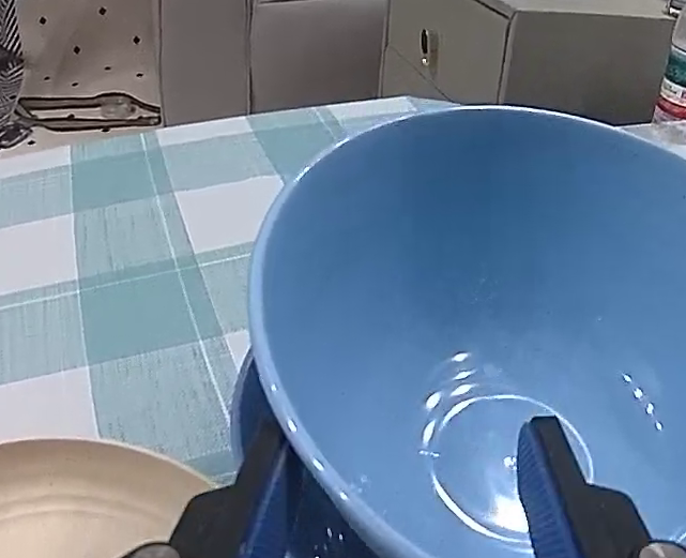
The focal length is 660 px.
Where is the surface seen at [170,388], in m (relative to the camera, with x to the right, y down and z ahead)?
(-0.085, 0.053, 0.312)

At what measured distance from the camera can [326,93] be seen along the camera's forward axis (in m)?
1.39

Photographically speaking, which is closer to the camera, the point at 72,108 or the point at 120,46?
the point at 72,108

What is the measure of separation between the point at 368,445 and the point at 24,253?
310 millimetres

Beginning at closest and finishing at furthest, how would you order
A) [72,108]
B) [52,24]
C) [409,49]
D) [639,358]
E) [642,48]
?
1. [639,358]
2. [642,48]
3. [409,49]
4. [72,108]
5. [52,24]

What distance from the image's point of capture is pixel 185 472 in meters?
0.22

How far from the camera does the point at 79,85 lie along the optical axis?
1.74m

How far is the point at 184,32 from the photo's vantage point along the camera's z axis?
3.981ft

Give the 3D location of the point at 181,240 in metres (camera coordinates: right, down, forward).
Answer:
(-0.103, -0.024, 0.409)

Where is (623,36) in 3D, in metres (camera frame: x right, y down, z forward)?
(0.374, -0.328, 0.787)

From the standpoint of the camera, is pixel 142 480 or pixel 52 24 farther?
pixel 52 24

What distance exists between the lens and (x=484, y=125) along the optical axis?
0.697ft

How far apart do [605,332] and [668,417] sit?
3.9cm

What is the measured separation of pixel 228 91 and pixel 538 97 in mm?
736

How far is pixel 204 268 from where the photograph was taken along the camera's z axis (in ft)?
1.27

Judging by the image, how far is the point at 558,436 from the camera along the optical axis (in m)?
0.11

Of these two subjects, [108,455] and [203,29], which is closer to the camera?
[108,455]

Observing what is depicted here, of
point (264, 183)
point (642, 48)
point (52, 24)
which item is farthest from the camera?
point (52, 24)

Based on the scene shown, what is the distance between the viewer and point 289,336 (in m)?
0.16

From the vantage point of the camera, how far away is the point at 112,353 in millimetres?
328

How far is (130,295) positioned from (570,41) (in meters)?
0.66

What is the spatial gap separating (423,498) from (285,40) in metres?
1.23

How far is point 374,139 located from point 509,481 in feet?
0.37
